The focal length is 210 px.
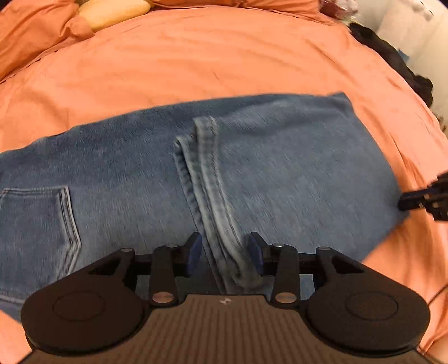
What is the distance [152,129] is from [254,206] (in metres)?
0.131

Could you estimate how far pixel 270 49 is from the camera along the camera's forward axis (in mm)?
327

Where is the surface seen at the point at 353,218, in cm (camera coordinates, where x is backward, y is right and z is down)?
(-19.0, 13.8, 3.4)

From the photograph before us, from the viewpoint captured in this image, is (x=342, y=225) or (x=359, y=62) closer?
(x=342, y=225)

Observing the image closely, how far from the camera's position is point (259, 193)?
185 millimetres

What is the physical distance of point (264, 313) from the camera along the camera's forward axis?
5.4 centimetres

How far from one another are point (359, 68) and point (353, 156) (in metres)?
0.325

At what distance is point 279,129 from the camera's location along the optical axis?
0.708 ft

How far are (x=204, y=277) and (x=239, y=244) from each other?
0.122ft

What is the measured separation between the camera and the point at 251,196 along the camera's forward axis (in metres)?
0.182

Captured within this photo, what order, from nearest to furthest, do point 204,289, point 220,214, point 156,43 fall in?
point 204,289 < point 220,214 < point 156,43

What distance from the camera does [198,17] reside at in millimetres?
377

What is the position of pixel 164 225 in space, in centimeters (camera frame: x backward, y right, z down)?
(-16.6, -5.1, 3.1)

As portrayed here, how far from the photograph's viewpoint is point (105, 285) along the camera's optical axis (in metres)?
0.060

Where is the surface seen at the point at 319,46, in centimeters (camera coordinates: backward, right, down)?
(-36.9, 22.2, -33.6)

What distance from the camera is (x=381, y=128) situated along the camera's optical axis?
10.70 inches

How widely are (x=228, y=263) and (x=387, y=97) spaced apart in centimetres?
47.8

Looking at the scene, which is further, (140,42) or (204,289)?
(140,42)

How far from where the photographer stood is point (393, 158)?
0.816 ft

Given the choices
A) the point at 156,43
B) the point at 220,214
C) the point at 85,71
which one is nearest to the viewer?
the point at 220,214

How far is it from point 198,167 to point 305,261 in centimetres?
12.2

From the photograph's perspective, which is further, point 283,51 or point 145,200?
point 283,51

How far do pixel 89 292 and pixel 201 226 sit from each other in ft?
0.389
